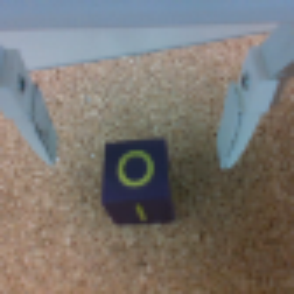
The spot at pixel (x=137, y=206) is 2.8cm above the table.
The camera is 19.8cm above the table.
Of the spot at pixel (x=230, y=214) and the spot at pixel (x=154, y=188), the spot at pixel (x=230, y=214) is lower.
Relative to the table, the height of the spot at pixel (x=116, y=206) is 3.0cm.
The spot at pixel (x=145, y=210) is 2.0cm above the table.
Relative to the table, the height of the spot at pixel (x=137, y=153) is 3.6cm.
